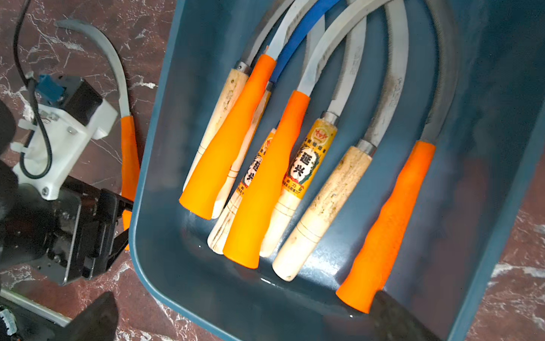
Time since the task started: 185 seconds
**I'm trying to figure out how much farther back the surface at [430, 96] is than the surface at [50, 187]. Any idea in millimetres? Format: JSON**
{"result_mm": 53}

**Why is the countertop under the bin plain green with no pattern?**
It isn't plain green; the surface is reddish-brown with pale, marble-like veins.

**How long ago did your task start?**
The task started 185 seconds ago.

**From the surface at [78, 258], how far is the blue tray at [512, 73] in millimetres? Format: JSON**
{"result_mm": 337}

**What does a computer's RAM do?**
RAM temporarily holds the data and programs a computer is currently using so they can be accessed quickly.

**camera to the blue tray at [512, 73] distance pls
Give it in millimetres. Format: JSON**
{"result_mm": 190}

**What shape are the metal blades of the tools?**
The blades are curved, like a crescent or hook.

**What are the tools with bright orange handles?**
Sickles.

